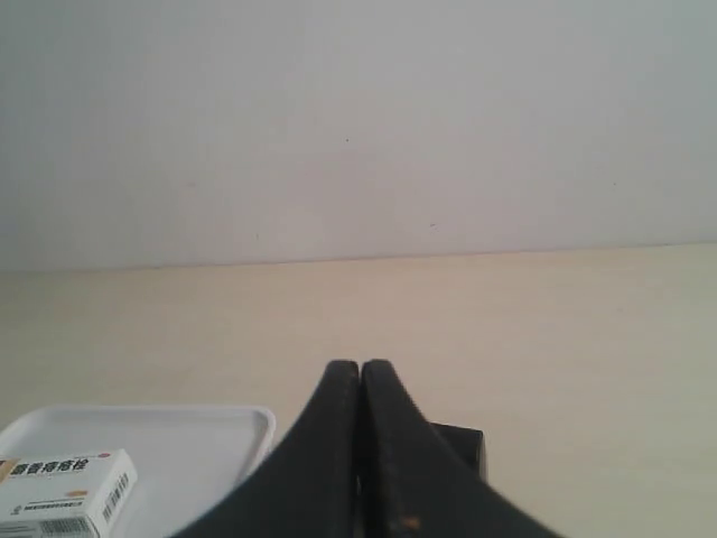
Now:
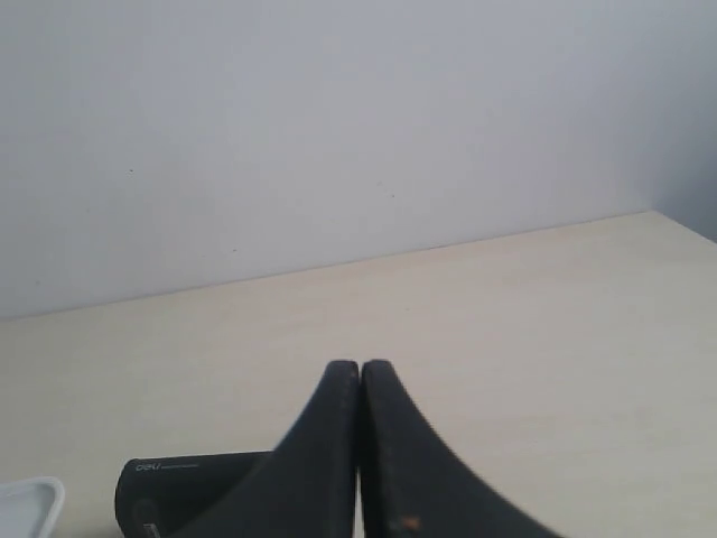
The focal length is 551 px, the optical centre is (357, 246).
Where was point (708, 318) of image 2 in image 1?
out of view
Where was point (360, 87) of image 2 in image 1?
[600, 53]
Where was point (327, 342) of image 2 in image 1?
[527, 323]
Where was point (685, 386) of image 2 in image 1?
out of view
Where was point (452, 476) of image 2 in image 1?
on the gripper
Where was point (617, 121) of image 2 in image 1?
out of view
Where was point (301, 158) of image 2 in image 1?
[520, 128]
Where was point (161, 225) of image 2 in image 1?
[371, 186]
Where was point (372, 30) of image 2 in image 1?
out of view
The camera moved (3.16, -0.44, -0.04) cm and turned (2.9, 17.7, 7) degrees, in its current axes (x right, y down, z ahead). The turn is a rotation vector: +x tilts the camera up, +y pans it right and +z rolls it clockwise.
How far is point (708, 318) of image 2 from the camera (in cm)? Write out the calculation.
In image 1: out of view, so can't triangulate
Depth by eye ≈ 46.3 cm
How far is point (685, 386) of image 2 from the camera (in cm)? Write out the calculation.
In image 1: out of view, so can't triangulate
Depth by eye ≈ 39.9 cm
